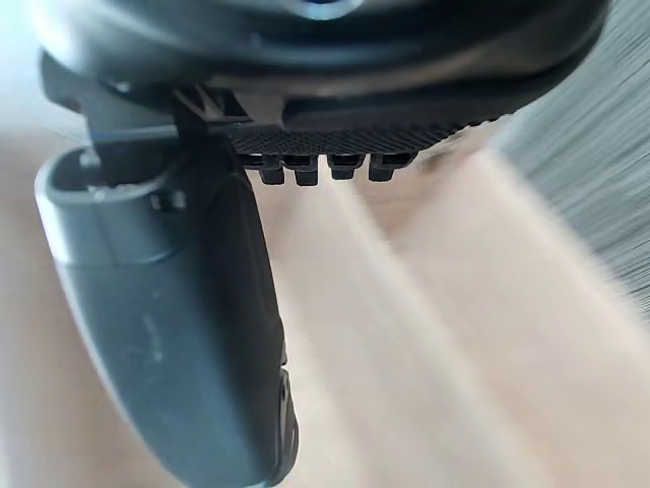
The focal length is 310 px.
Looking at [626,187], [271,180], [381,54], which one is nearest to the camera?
[381,54]

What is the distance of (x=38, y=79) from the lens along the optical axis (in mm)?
266

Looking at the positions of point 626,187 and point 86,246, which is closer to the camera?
point 86,246

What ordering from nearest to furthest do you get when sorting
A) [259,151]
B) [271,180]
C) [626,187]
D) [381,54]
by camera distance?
[381,54], [259,151], [271,180], [626,187]

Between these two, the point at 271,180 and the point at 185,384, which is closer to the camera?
the point at 185,384

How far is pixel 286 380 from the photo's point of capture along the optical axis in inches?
3.65

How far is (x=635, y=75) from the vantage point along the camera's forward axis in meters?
0.50

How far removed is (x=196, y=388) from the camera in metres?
0.06

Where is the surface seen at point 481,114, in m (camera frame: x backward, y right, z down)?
(-0.058, 0.029, -0.025)

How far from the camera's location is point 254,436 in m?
0.07

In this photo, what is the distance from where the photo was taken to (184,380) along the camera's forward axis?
0.201 feet

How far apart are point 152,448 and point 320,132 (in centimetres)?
8.0

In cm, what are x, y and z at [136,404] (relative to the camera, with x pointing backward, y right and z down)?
(-6.2, -3.9, 3.2)

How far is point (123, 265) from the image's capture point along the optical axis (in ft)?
0.16

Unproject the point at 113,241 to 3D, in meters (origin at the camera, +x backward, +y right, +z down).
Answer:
(-0.048, -0.034, -0.001)

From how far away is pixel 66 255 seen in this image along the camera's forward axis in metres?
0.05

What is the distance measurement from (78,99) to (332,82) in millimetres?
40

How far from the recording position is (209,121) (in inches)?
2.25

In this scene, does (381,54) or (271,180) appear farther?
(271,180)

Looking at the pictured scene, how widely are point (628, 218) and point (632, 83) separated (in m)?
0.23

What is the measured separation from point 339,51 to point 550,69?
0.04 meters

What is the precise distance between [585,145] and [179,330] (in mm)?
760

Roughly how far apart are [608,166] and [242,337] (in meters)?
0.74
